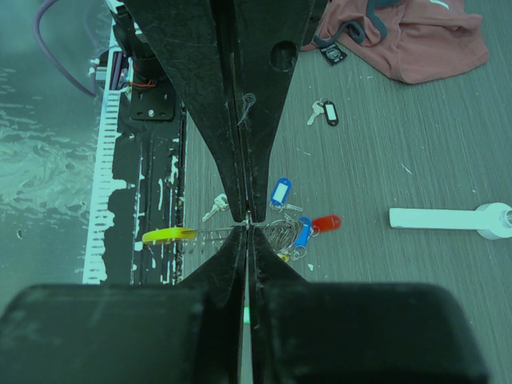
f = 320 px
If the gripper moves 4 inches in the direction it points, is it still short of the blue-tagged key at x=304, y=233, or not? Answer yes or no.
yes
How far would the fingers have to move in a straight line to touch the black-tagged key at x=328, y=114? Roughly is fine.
roughly 17 inches
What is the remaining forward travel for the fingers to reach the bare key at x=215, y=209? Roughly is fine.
roughly 8 inches
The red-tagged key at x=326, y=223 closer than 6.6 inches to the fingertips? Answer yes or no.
no
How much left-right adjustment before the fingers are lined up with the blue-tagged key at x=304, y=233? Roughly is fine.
right: 3 inches
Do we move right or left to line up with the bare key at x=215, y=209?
left
